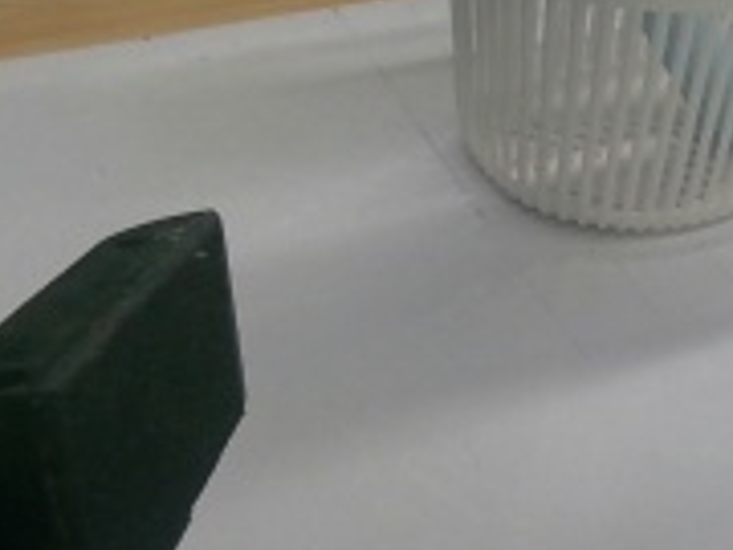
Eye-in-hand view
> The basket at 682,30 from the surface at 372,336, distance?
119 mm
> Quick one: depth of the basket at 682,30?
227 mm
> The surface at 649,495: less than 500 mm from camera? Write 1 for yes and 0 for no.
1
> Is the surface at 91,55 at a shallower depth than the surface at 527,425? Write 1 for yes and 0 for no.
0
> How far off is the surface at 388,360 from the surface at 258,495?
53 mm
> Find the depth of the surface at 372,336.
257 mm
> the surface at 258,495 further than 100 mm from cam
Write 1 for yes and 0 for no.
1
